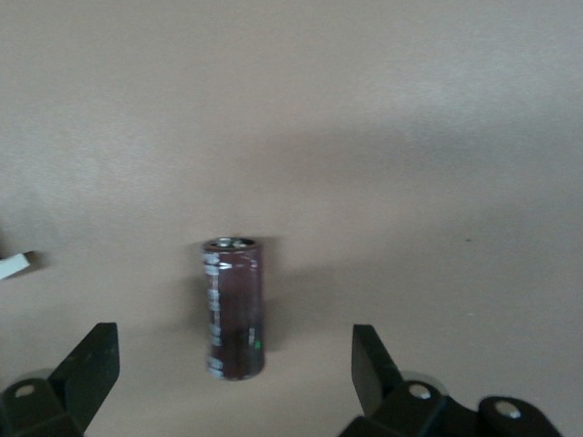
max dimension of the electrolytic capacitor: 65 millimetres.
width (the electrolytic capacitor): 25 millimetres.
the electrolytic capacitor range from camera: 179 millimetres.
